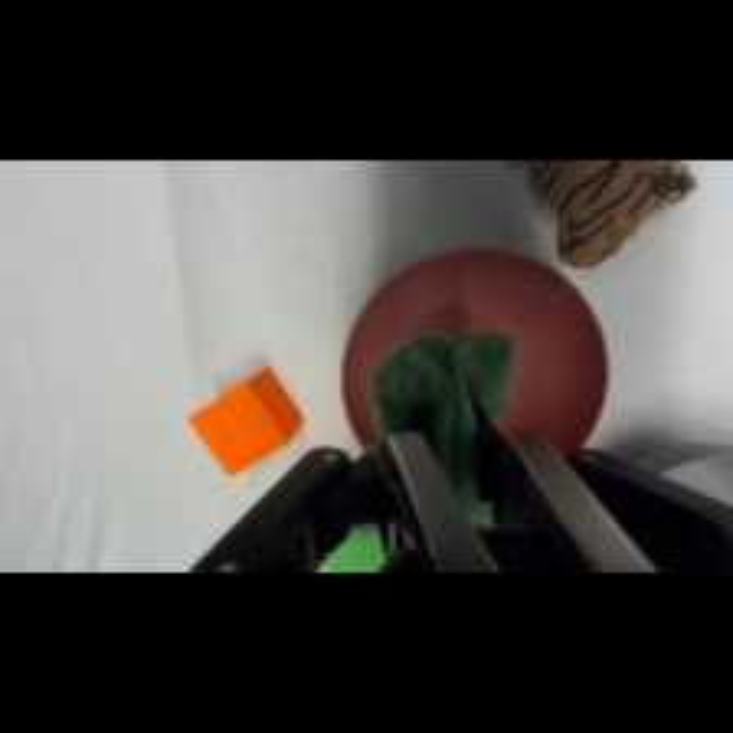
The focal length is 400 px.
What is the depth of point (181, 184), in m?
0.313
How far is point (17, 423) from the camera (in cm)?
36.4
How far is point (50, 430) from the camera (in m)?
0.362
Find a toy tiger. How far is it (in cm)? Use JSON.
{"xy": [600, 204], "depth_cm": 23.6}
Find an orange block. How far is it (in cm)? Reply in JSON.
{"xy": [256, 417], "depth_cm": 29.3}
